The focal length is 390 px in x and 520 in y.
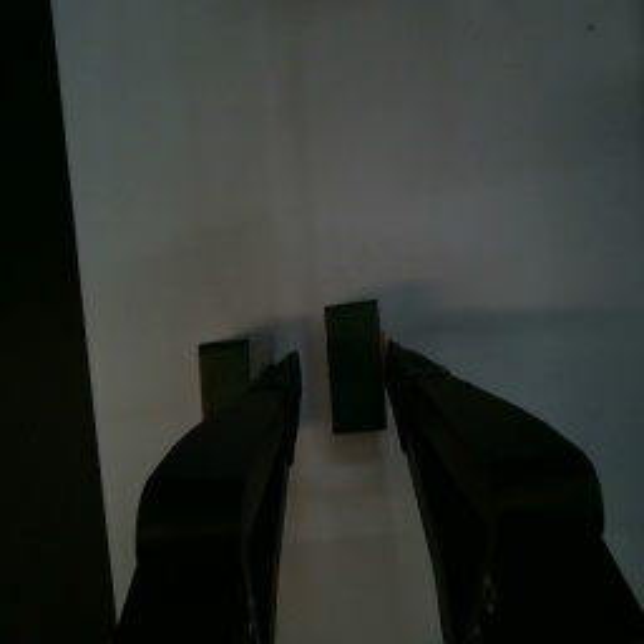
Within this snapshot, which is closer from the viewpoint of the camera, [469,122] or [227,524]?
[227,524]

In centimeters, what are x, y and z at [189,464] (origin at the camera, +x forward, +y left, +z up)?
(7.9, 2.7, -2.1)

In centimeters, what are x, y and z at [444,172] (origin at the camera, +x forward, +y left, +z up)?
(17.4, -5.3, 5.0)

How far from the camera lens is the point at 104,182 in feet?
0.64

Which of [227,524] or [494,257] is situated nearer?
[227,524]

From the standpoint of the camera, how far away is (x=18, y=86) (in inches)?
7.77

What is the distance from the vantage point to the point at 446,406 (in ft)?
0.32

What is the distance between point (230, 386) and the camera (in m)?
0.15

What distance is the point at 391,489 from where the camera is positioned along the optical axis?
17.8 cm

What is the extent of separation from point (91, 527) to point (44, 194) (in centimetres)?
12.9

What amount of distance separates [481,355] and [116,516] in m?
0.18

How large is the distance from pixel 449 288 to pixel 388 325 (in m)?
0.03

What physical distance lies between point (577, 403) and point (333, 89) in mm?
149

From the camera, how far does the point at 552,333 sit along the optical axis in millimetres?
168

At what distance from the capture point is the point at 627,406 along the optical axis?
16.4 cm

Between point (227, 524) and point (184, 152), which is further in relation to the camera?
point (184, 152)

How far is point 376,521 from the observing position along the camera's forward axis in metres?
0.18

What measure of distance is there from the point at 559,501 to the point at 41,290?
23.1 cm

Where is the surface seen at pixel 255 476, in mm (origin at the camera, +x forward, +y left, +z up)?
(83, 15, -24)

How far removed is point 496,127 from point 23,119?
23.0 centimetres

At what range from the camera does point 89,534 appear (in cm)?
19.8
